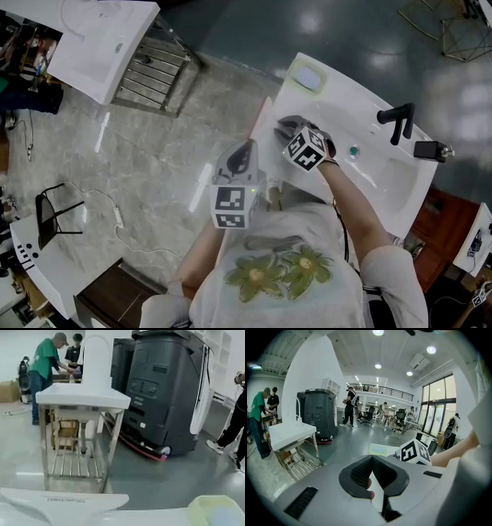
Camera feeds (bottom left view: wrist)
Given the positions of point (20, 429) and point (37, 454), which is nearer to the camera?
point (37, 454)

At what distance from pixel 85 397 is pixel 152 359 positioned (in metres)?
0.714

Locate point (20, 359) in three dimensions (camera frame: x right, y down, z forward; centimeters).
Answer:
(-273.2, -225.7, 333.4)

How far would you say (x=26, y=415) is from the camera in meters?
2.383

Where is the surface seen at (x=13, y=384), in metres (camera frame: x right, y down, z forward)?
(-2.924, -1.443, 3.195)

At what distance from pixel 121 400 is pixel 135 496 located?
1.788ft

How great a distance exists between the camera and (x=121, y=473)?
0.952m

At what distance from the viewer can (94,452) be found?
136.4 cm

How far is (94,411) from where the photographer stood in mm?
764

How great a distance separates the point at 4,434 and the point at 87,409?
1711mm

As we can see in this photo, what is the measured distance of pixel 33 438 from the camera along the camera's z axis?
1.627m

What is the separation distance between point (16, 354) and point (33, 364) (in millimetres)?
2416

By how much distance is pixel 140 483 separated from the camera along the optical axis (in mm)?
911

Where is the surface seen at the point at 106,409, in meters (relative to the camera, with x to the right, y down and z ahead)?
(-0.080, -0.095, 0.739)

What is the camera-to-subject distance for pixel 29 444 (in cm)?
149.1

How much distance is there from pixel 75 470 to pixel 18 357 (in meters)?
4.138

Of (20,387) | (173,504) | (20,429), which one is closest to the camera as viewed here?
(173,504)

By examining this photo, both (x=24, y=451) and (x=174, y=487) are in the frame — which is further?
(x=24, y=451)

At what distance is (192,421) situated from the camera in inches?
50.27

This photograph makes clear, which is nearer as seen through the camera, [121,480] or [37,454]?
[121,480]

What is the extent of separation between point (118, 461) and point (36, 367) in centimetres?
195.8

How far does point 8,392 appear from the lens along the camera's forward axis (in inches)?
120.29

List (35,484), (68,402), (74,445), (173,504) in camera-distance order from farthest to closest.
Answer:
(74,445), (35,484), (173,504), (68,402)
